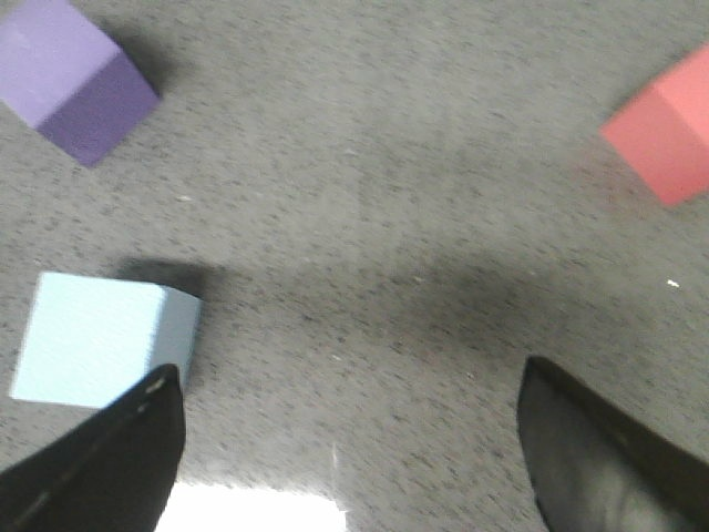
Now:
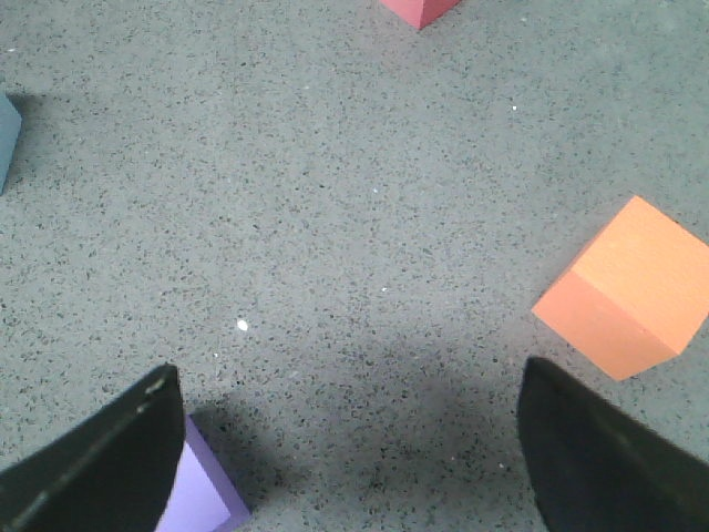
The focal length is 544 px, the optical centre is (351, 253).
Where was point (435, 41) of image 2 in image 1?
[686, 224]
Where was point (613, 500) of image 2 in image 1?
on the gripper
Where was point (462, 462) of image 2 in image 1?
out of view
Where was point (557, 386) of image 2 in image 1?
on the gripper
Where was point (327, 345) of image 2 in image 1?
out of view
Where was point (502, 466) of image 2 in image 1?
out of view
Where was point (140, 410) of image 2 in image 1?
on the gripper
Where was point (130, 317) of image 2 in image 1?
out of view
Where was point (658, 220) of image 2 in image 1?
out of view
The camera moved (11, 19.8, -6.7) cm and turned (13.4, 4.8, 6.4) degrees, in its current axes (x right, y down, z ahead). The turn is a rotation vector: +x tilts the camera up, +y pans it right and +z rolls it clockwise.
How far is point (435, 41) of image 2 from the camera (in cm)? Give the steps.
Match in image 1: (686, 224)
Lens distortion: small
Without the rotation = (686, 224) rotated by (-13.4, -4.8, -6.4) degrees = (630, 317)
Parallax in y = 317 - 41 = 276 px
Pixels from centre = 317 - 253 = 64 px
Depth = (focal length · move down - pixels from centre · move ahead) / parallax = (544 · 19.8 - 64 · (-6.7)) / 276 = (10771.2 - (-428.8)) / 276 = 11200 / 276 = 40.6 cm
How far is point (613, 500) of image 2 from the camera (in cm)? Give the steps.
Match in image 1: it moves with the camera, so can't triangulate
Depth by eye ≈ 8.0 cm
